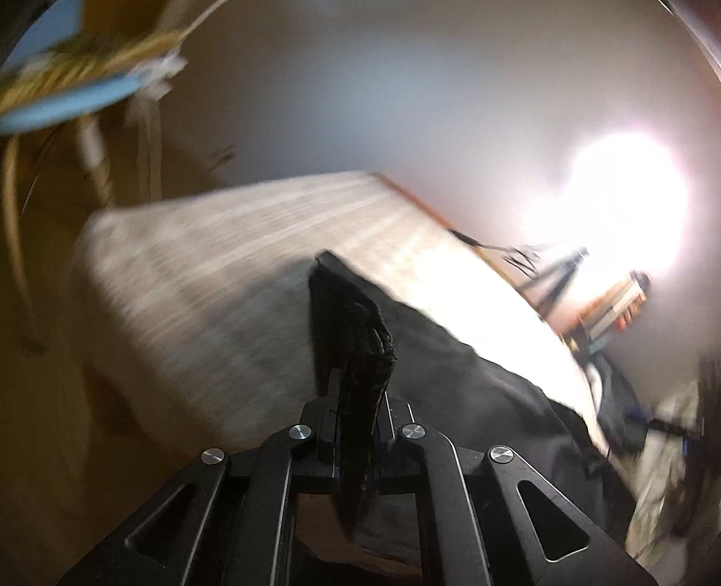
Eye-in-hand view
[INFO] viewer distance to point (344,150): 0.631 m
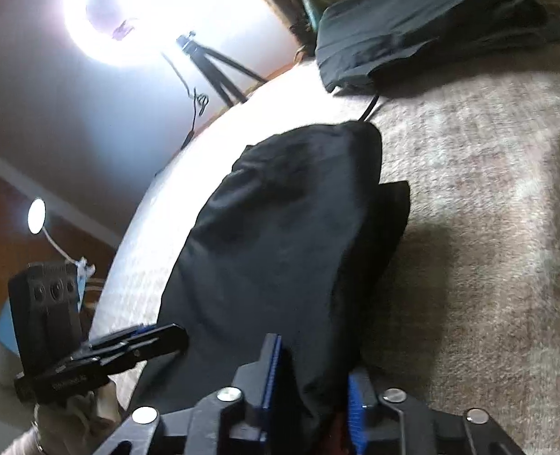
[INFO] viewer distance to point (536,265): 0.077 m
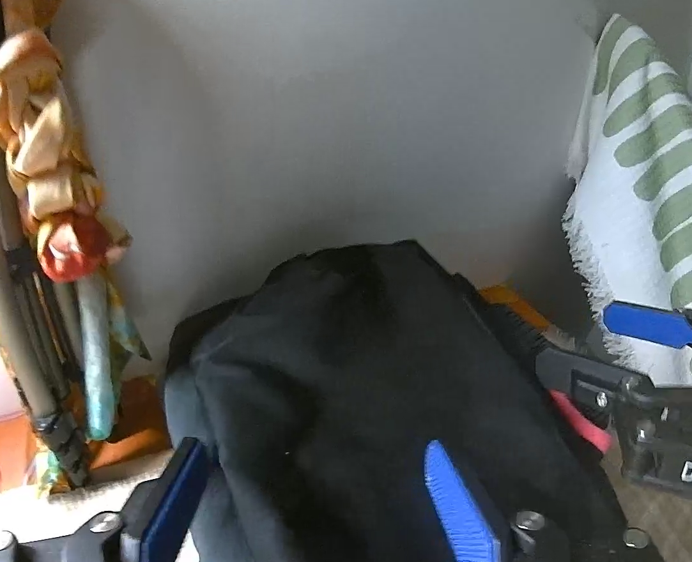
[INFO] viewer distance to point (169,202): 0.236 m
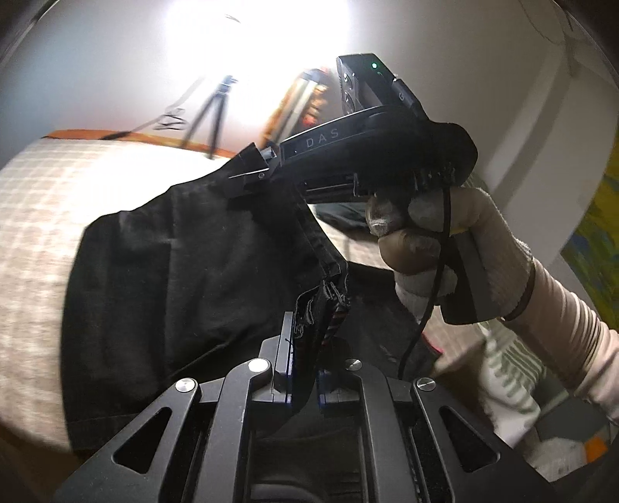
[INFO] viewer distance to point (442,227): 0.112 m
